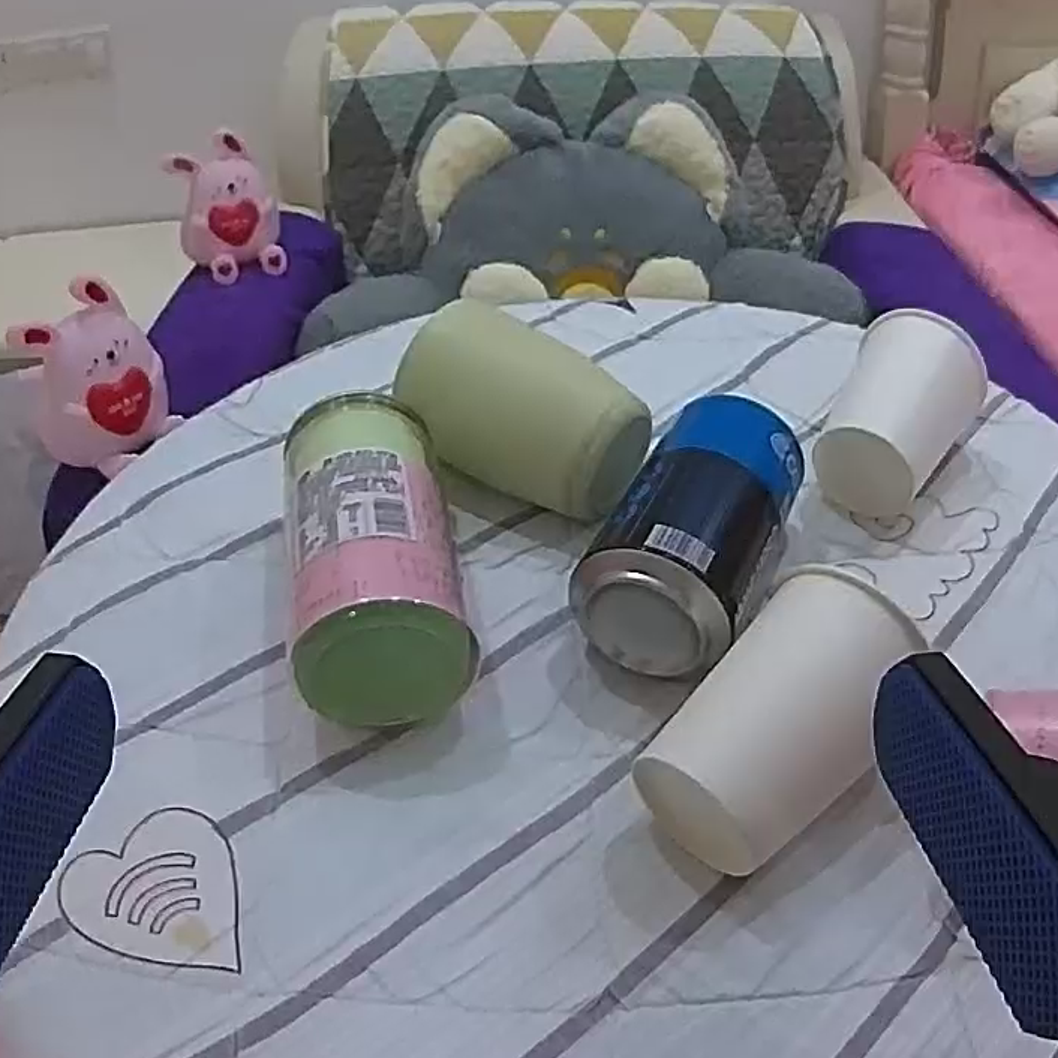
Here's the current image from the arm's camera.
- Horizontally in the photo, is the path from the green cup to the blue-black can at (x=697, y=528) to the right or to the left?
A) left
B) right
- B)
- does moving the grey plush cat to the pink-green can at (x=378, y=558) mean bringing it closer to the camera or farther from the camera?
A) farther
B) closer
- B)
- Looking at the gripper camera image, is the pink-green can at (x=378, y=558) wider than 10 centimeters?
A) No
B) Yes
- A)
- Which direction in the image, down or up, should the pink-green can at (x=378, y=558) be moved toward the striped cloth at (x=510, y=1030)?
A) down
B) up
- A)
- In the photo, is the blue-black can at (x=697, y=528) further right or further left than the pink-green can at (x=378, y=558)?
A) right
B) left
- A)
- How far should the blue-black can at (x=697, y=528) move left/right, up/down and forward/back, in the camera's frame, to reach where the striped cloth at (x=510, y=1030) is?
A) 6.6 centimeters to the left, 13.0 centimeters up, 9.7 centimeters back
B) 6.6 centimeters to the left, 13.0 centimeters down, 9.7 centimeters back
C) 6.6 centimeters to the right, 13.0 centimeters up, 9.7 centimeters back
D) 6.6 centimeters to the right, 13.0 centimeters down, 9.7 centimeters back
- B)
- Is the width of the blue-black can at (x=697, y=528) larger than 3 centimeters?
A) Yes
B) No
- A)
